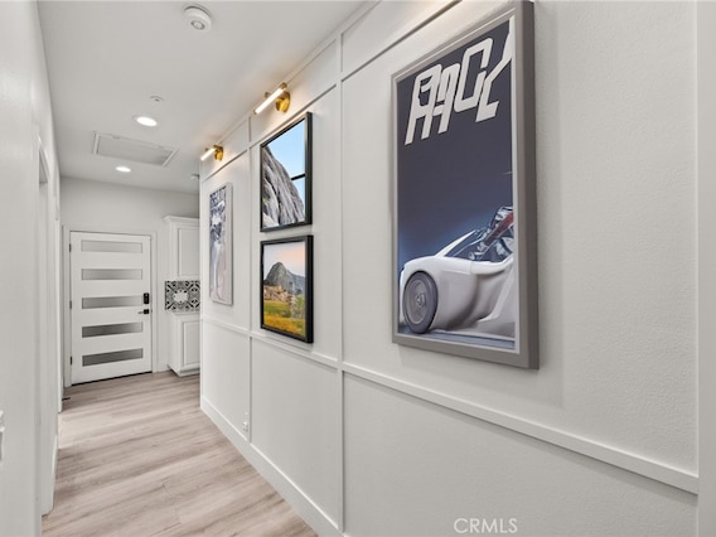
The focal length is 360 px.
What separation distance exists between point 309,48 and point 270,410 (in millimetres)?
2270

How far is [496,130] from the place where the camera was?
114cm

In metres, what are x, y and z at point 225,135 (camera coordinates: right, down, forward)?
(-1.19, -1.18, 3.19)

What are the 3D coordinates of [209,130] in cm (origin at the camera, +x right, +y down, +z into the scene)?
(-128, -119, 309)

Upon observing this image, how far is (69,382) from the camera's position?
174 inches

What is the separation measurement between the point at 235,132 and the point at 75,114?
1161 mm

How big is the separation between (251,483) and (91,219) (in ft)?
13.4

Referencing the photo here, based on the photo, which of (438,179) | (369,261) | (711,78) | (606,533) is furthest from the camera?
(369,261)

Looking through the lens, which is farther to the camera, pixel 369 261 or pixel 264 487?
pixel 264 487

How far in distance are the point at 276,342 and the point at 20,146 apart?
1622 mm

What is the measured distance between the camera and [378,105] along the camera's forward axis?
5.29 ft

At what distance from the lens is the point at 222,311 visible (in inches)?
128

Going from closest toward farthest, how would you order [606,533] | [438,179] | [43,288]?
[606,533]
[438,179]
[43,288]

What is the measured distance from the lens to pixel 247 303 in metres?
2.77

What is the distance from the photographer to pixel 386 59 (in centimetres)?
158

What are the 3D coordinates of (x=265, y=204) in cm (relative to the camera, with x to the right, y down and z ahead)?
(-64, -44, 247)

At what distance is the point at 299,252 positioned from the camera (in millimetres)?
2100

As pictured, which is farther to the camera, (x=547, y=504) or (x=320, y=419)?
(x=320, y=419)

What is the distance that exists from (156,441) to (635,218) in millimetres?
3564

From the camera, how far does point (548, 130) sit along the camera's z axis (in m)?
1.06

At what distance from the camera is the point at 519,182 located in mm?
1068

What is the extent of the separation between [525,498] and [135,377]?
5153 millimetres

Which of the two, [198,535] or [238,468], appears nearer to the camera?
[198,535]
